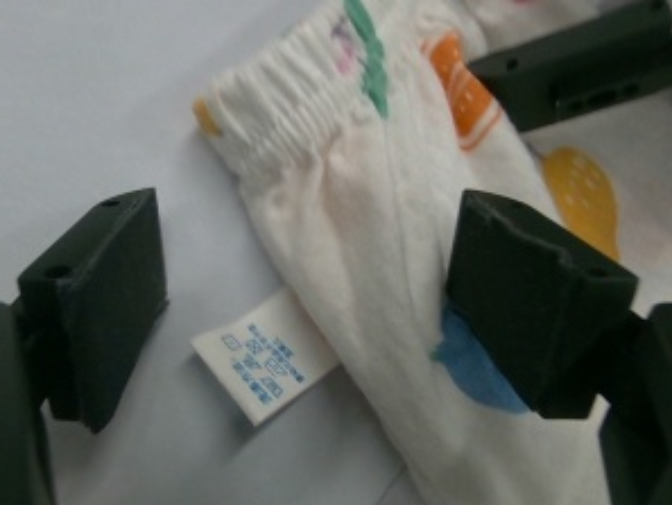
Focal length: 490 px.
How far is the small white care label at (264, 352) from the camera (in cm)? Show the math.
True span ≈ 2.1 cm
Edge pixels: (240, 317), (295, 397)
Span in the image = sqrt((295 - 240)^2 + (397 - 317)^2) = 97 px
Depth = focal length * true span / span in the image = 490 * 2.1 / 97 = 10.6 cm
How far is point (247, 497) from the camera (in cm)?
9.8
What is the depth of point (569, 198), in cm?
13.8
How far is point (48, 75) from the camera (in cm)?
11.1
